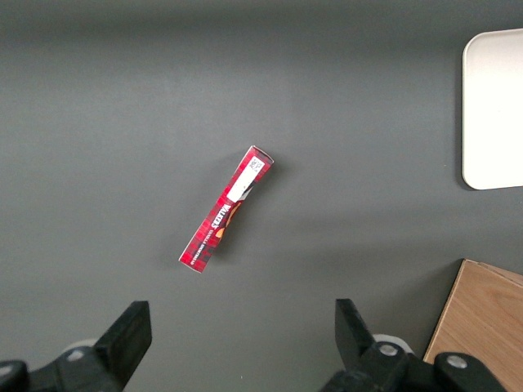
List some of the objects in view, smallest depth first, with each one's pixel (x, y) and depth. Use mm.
- red box: [256, 162]; 471 mm
- white tray: [493, 61]; 533 mm

